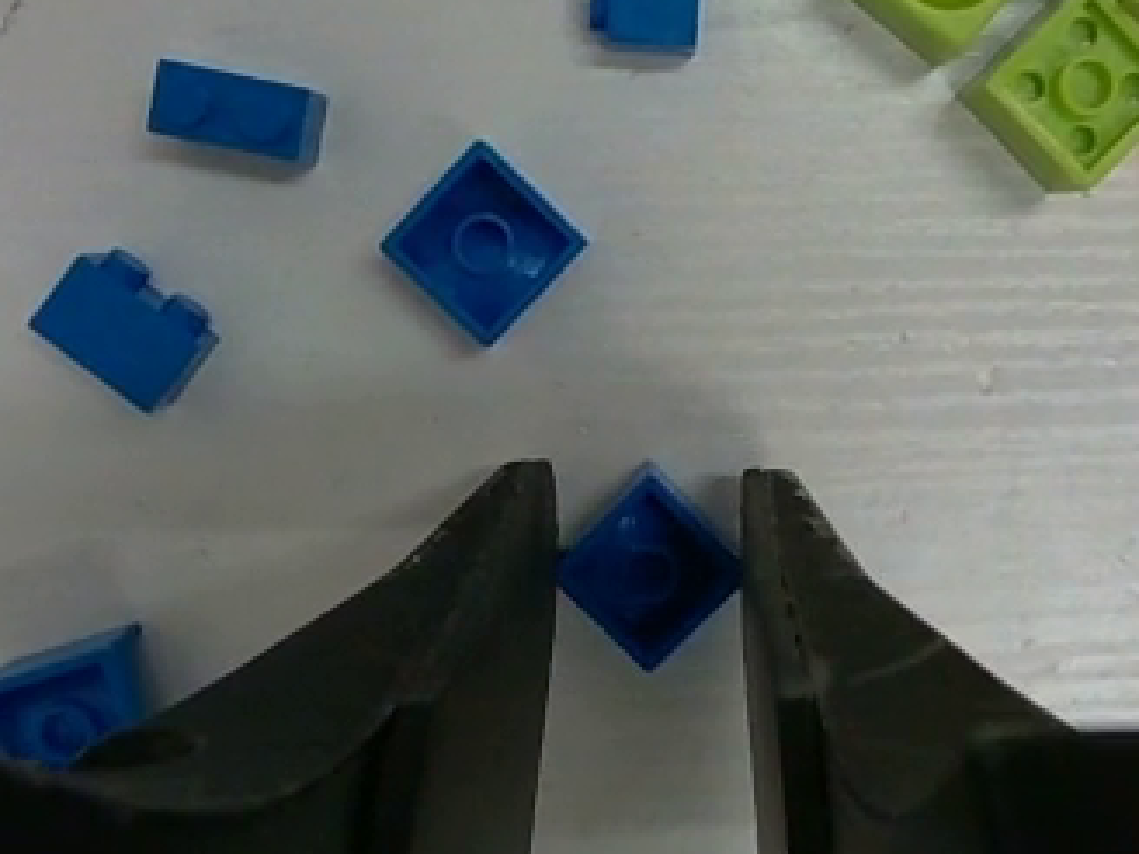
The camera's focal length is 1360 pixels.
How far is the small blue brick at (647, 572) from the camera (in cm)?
15.5
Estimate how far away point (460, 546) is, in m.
0.12
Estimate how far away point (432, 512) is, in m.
0.15
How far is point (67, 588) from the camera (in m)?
0.15
